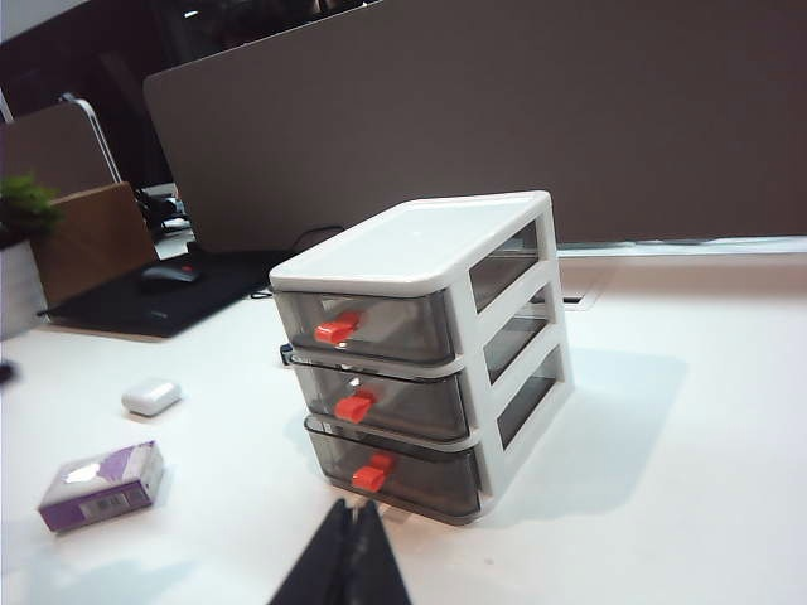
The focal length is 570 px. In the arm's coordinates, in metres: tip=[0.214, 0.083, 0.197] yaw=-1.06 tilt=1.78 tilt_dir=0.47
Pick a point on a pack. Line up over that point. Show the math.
Pack: pixel (101, 485)
Where the gripper would land: below the image
Gap right in the image: about -0.251 m
Gap up in the image: about 0.267 m
Image right, in the arm's axes = (cos(yaw), sin(yaw)) = (cos(-1.06), sin(-1.06)) = (0.489, -0.872)
Image up, in the arm's axes = (-sin(yaw), cos(yaw)) = (0.872, 0.489)
Move = gap right * image right + gap up * image up = -0.251 * (0.489, -0.872) + 0.267 * (0.872, 0.489) = (0.110, 0.349) m
Target = tip + move = (0.214, 0.083) + (0.110, 0.349) = (0.324, 0.432) m
Distance to move = sqrt(0.110^2 + 0.349^2) = 0.366 m
Lined up to begin with (within 0.02 m)? 0.366 >= 0.02, so no
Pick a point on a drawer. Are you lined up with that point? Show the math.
Drawer: pixel (423, 353)
Where the gripper would land: below the image
Gap right in the image: about 0.000 m
Gap up in the image: about 0.205 m
Image right, in the arm's axes = (cos(yaw), sin(yaw)) = (cos(-1.06), sin(-1.06)) = (0.489, -0.872)
Image up, in the arm's axes = (-sin(yaw), cos(yaw)) = (0.872, 0.489)
Move = gap right * image right + gap up * image up = 0.000 * (0.489, -0.872) + 0.205 * (0.872, 0.489) = (0.179, 0.100) m
Target = tip + move = (0.214, 0.083) + (0.179, 0.100) = (0.393, 0.183) m
Distance to move = sqrt(0.179^2 + 0.100^2) = 0.205 m
Lined up (within 0.02 m)? 0.205 >= 0.02, so no
